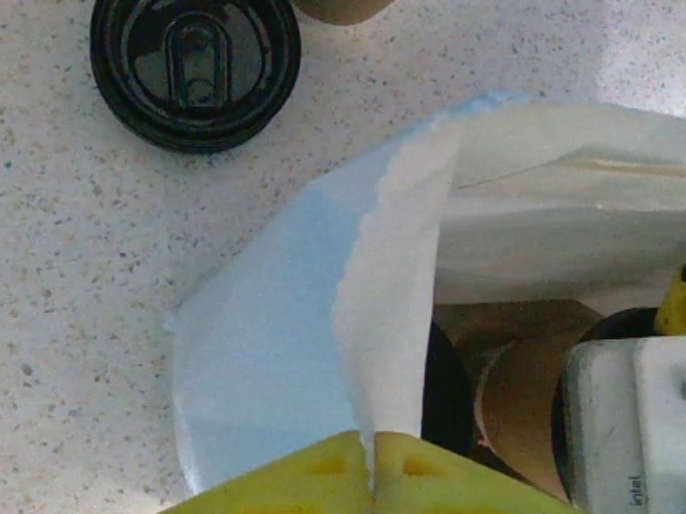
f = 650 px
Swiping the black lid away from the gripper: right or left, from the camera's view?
Left.
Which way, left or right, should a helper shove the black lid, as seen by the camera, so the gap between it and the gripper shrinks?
Right.
